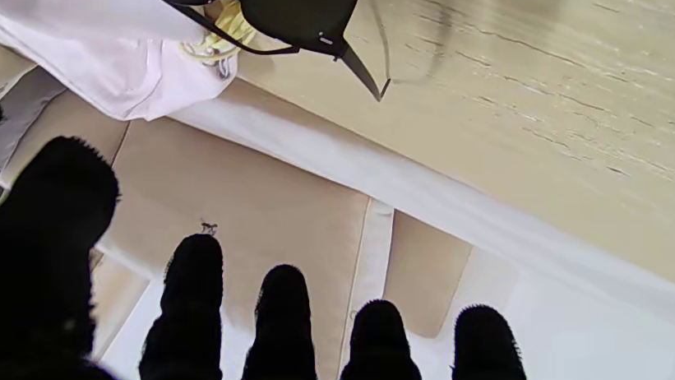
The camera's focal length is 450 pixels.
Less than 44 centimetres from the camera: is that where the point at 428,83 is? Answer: yes
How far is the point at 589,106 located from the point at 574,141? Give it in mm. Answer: It comes to 54 millimetres.
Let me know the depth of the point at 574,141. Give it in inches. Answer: The camera is 12.0 inches from the point at 574,141.
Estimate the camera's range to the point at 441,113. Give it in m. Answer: Close to 0.369 metres.
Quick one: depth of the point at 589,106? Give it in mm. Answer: Around 254 millimetres.
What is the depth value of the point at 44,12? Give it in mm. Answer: The camera is 262 millimetres from the point at 44,12.
